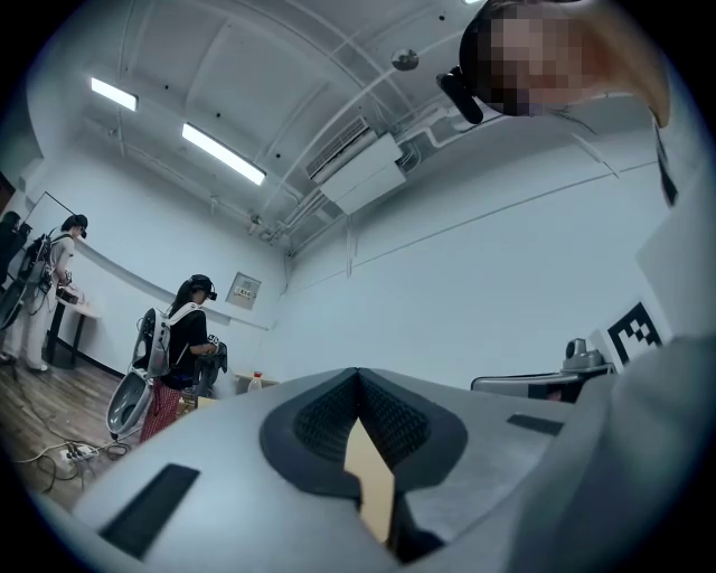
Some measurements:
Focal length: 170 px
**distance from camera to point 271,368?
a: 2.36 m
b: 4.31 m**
a: 2.36 m

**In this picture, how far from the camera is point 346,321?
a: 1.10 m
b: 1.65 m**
b: 1.65 m

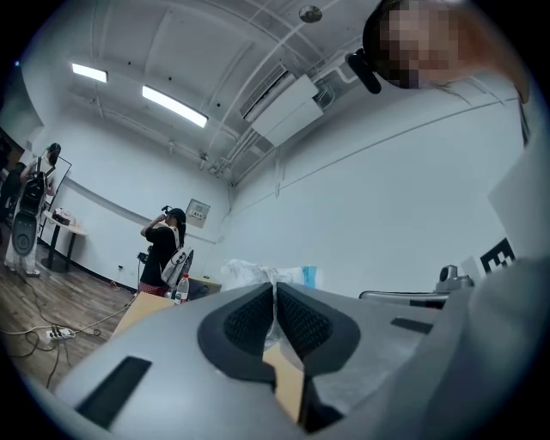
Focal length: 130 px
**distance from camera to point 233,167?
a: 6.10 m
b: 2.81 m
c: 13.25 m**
b: 2.81 m

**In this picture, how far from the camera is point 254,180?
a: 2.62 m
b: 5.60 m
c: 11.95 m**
a: 2.62 m

